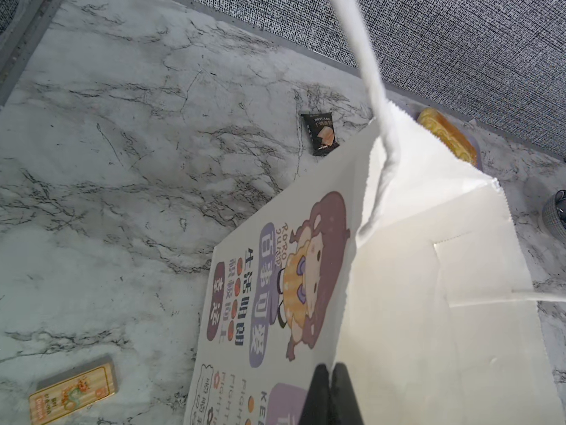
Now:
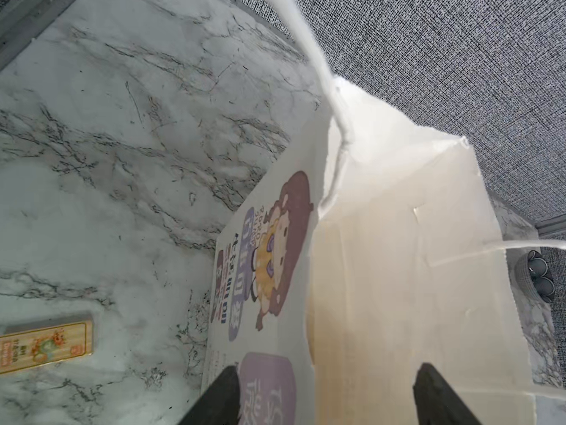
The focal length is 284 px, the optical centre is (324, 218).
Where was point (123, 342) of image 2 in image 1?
[144, 375]
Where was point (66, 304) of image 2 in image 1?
[85, 351]
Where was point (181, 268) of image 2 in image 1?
[185, 294]
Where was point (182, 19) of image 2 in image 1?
[139, 41]
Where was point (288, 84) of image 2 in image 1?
[261, 78]
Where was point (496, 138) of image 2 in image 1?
[502, 75]
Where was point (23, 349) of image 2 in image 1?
[54, 401]
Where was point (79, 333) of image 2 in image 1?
[100, 377]
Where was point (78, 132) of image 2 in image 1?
[62, 187]
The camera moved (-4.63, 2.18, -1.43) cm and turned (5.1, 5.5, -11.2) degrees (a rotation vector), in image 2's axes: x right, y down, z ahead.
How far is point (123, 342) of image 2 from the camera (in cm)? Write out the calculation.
Same point in image 1: (144, 375)
Lens distortion: small, but non-square pixels can throw off triangulation
Depth by eye ~ 27.2 cm
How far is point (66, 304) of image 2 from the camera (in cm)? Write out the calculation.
Same point in image 1: (85, 351)
Lens distortion: small, but non-square pixels can throw off triangulation
Depth by eye ~ 25.9 cm
